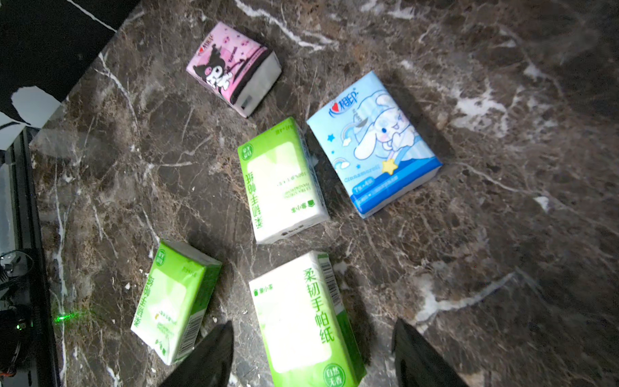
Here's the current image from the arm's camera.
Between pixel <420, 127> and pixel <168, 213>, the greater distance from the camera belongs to pixel <168, 213>.
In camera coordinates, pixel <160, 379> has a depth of 20.0 cm.
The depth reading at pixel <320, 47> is 20.2 cm.
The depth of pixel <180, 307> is 17.1 cm.
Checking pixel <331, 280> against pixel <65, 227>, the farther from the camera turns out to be pixel <65, 227>.
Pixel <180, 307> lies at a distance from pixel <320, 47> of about 22.7 cm.
